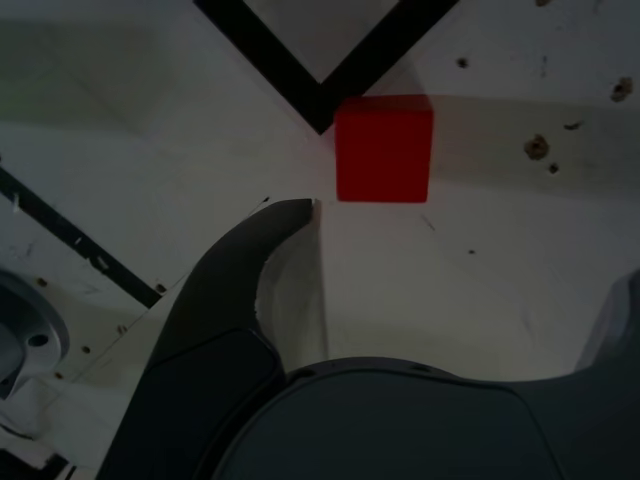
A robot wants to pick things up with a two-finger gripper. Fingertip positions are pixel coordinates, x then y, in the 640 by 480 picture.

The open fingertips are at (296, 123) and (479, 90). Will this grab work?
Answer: Yes

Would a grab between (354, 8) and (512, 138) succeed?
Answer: No

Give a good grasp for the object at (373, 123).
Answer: [[320, 140], [451, 141]]

